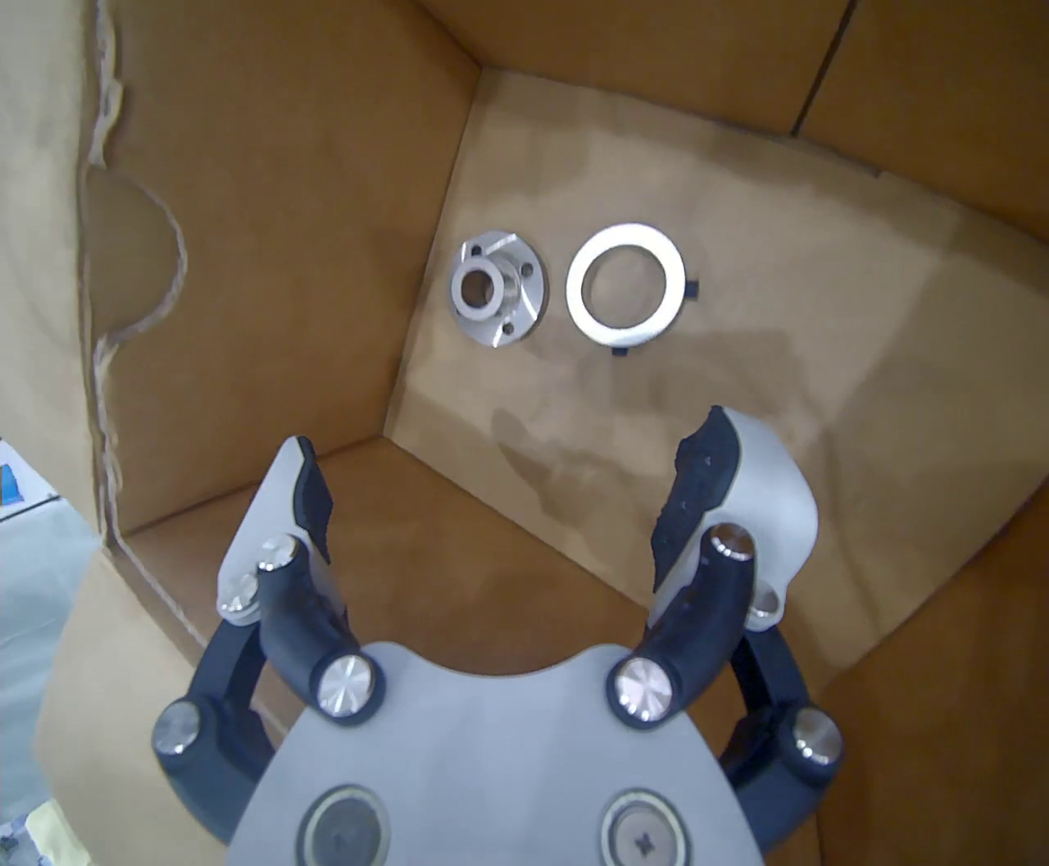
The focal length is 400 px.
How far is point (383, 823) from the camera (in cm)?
4.6
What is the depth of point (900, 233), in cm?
12.8
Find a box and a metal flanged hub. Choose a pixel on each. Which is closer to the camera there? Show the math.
Box: pixel (242, 199), depth ≈ 12.9 cm
Metal flanged hub: pixel (497, 287), depth ≈ 18.3 cm
Compare the depths: 12.9 < 18.3
Closer: box
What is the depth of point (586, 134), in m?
0.168
